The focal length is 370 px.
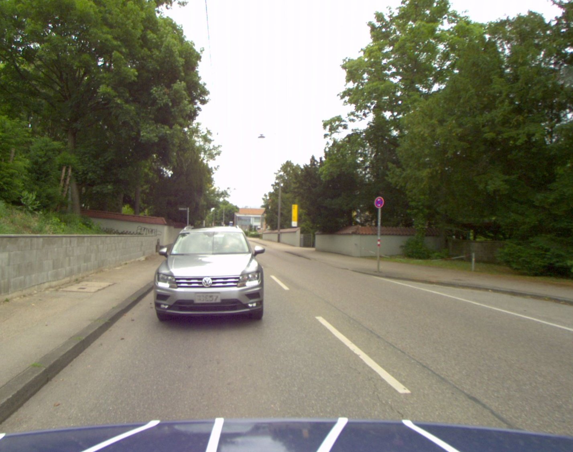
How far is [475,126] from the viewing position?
14.3 metres

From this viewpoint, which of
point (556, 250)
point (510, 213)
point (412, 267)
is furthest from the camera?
point (412, 267)

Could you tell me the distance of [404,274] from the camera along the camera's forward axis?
50.6 feet

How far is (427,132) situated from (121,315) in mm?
12324

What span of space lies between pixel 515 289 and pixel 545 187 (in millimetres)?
5498

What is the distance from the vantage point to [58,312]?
19.4 ft

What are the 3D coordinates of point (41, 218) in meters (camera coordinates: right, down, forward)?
(-8.40, -0.26, 11.15)

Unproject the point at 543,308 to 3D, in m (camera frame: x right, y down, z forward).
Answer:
(5.84, 1.97, 9.83)

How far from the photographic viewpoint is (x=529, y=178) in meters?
15.8

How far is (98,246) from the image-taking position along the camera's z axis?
10.7 m

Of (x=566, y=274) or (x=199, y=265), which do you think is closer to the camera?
(x=199, y=265)

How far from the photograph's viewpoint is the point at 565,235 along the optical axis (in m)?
15.9

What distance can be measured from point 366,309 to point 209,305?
388 centimetres

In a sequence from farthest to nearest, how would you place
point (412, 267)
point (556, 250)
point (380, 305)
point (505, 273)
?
point (412, 267), point (505, 273), point (556, 250), point (380, 305)

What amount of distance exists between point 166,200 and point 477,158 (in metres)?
18.0

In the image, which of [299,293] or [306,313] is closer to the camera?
[306,313]

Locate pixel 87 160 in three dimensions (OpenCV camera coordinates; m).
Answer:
(-9.94, -3.29, 16.69)

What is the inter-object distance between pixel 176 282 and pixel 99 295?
143 inches

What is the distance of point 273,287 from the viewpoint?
10.4 metres

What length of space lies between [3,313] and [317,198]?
23.2 meters

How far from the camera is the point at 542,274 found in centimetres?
1562

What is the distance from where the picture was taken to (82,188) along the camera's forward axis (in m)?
17.9

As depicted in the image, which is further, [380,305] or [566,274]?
[566,274]
